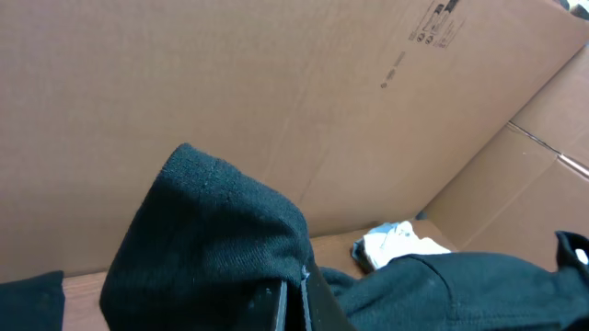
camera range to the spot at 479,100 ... 78 cm
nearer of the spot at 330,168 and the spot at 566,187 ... the spot at 330,168
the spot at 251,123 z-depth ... 52 cm
